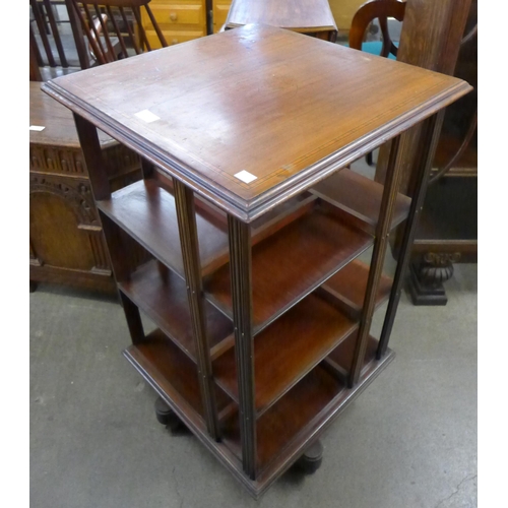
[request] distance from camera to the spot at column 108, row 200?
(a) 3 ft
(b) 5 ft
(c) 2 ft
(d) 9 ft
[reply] b
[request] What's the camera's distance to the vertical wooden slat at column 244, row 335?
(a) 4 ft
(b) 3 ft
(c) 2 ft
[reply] a
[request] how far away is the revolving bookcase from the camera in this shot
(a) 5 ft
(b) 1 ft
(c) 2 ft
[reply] a
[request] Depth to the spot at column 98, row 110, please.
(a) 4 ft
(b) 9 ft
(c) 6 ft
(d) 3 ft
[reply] a
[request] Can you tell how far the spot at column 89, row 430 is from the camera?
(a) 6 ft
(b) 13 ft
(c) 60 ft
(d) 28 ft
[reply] a
